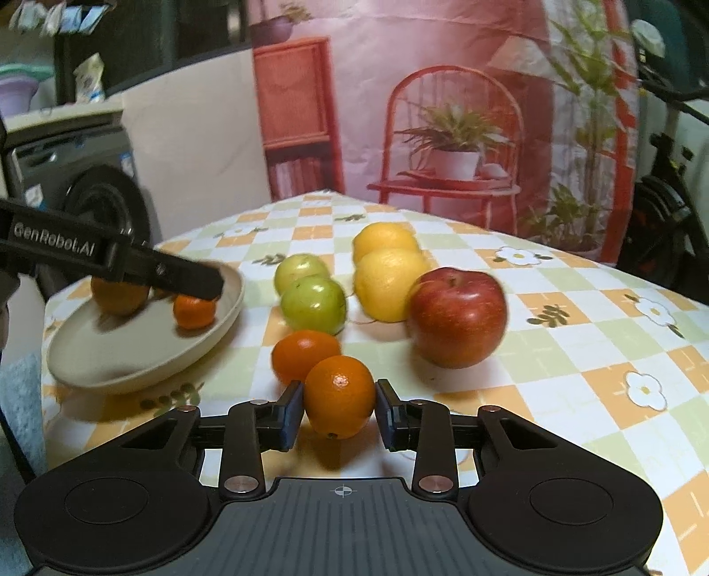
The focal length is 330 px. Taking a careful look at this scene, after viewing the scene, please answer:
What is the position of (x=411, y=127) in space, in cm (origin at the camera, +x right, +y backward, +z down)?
(19.4, -77.7, -49.0)

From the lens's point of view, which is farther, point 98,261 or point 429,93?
point 429,93

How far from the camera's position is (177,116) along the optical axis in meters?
1.013

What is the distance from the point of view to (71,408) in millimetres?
186

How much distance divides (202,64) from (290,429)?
1.351 metres

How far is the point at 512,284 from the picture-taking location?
29.3 cm

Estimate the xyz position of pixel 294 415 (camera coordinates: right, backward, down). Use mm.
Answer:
(-16, -112, 37)

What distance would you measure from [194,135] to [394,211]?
3.241ft

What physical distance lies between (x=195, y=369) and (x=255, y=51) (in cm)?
86.4

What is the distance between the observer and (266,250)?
0.408 meters

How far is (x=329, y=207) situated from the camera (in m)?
0.557

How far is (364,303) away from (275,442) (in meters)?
0.157

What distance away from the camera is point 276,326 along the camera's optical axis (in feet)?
0.856

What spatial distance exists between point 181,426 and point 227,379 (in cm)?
14.0

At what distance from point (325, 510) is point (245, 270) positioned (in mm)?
340

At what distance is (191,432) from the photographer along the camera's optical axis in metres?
0.078

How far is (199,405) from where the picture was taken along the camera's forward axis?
19.3 cm

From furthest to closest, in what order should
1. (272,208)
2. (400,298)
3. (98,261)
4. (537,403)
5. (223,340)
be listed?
(272,208) → (223,340) → (400,298) → (537,403) → (98,261)

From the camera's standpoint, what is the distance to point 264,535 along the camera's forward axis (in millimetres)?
45

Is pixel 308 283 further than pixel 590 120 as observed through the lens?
No

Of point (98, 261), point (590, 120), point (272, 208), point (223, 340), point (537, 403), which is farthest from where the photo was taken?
point (590, 120)

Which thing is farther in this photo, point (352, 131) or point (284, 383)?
point (352, 131)

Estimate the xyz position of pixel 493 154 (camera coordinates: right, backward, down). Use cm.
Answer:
(44.0, -79.8, -44.3)
